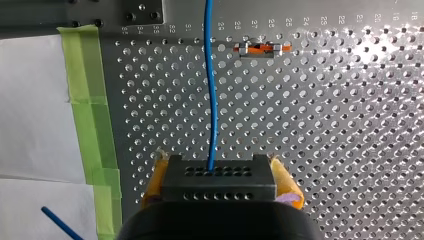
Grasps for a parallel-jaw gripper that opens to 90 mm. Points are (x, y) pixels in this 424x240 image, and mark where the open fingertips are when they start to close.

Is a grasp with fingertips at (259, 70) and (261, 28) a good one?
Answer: Yes

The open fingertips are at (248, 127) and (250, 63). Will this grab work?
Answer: No

